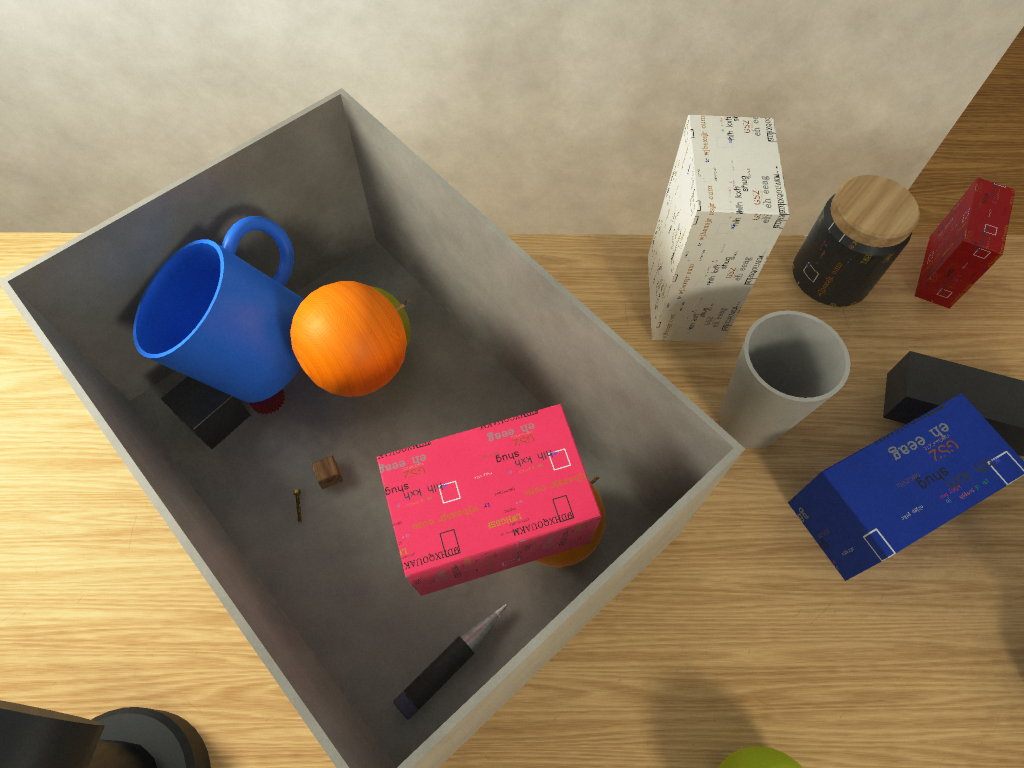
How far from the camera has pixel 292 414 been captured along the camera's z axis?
0.59 m

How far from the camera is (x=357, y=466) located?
1.884 ft

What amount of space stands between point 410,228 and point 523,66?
44.7 centimetres

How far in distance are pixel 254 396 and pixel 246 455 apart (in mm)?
71

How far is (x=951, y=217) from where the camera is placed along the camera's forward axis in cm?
64.7

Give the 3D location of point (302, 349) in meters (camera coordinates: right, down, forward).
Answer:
(-0.138, -0.023, 0.481)

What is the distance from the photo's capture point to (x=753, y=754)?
17.54 inches

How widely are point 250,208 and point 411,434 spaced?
211mm

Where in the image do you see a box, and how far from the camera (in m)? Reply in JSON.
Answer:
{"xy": [966, 243], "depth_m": 0.590}

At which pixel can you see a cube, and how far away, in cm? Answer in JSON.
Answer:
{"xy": [206, 410], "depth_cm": 55.2}

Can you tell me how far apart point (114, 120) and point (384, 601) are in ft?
2.73

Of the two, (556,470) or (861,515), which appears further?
(861,515)

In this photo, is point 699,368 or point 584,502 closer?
point 584,502

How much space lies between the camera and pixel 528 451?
0.42m

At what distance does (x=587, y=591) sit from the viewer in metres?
0.37

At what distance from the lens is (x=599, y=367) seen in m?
0.47

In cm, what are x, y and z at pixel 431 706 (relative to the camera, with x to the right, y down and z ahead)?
(-5.5, 21.9, 49.5)

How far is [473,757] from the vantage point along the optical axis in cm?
48.4

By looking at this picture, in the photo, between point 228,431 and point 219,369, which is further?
point 228,431
